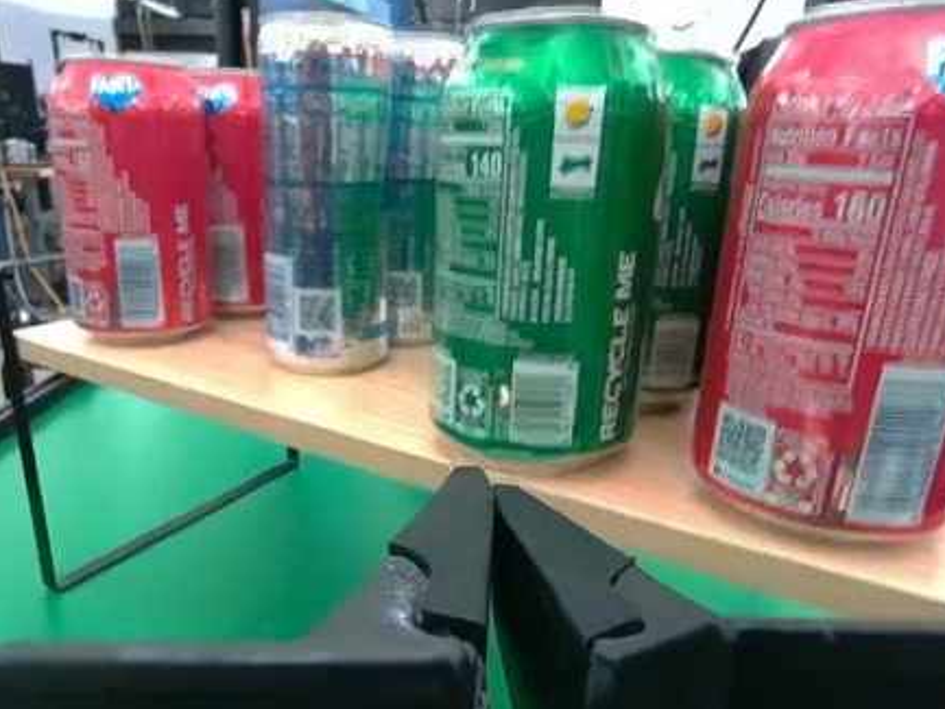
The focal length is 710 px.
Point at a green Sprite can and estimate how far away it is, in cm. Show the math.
Location: (699, 73)
Edges: (679, 405), (704, 50)
Apparent size = sqrt((704 - 679)^2 + (405 - 50)^2) = 356 px
True size ≈ 12.3 cm
Depth = focal length * true size / apparent size = 710 * 12.3 / 356 = 24.5 cm
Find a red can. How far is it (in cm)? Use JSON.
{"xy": [911, 112], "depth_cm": 14.1}
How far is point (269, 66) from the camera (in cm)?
26.9
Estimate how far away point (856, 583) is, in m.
0.170
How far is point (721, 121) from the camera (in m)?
0.233
